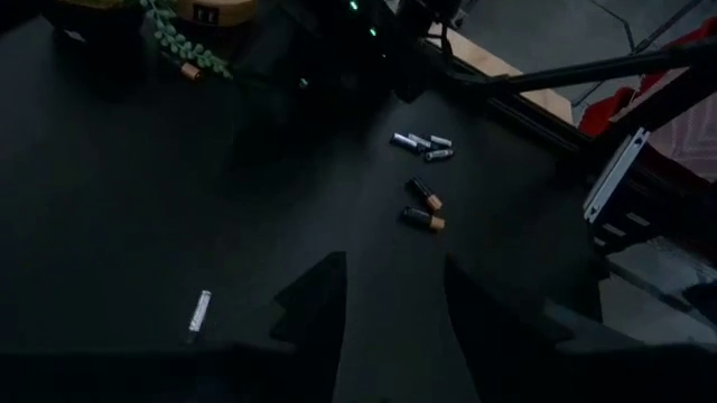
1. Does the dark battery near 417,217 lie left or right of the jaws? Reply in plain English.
The dark battery near 417,217? right.
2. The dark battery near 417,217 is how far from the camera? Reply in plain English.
Maybe 405 millimetres.
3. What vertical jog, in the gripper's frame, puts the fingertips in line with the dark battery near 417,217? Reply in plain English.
Move the gripper 97 millimetres down.
